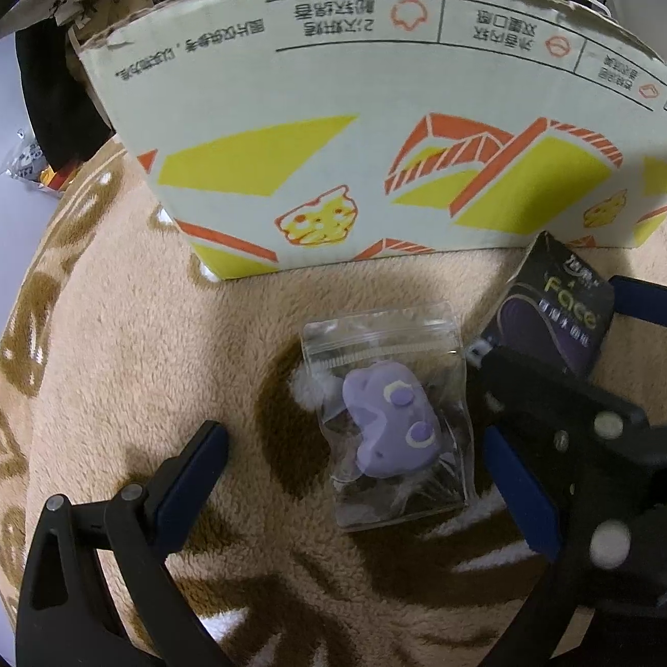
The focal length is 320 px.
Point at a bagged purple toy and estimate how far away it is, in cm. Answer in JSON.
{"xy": [391, 425], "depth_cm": 10.1}
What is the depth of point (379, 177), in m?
0.09
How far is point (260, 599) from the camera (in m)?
0.08
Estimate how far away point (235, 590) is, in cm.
8.3
